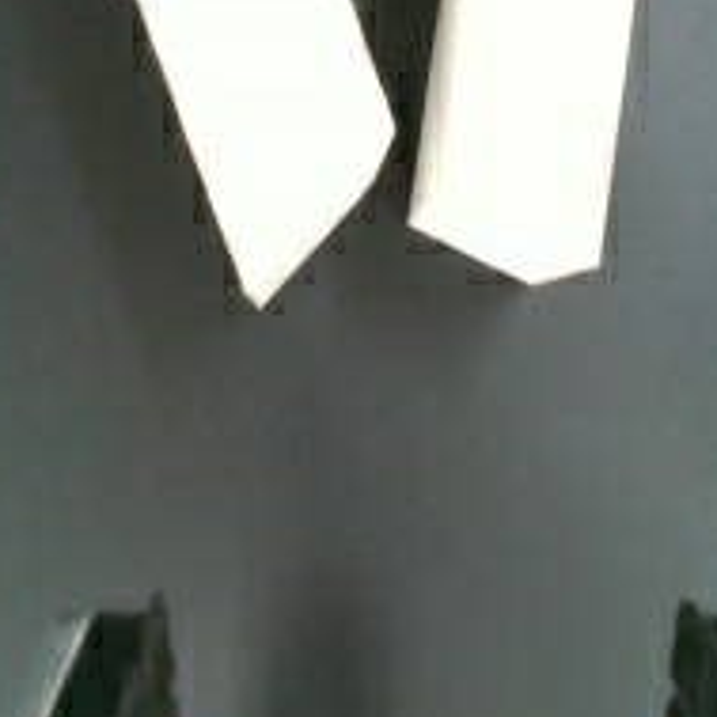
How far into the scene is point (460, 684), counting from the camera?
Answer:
~134 millimeters
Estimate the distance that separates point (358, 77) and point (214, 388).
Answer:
~52 millimeters
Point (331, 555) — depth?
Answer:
~131 millimeters
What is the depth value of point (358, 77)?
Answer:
~100 millimeters
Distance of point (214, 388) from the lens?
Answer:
~128 millimeters
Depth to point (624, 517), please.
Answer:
~137 millimeters
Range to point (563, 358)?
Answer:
~136 millimeters
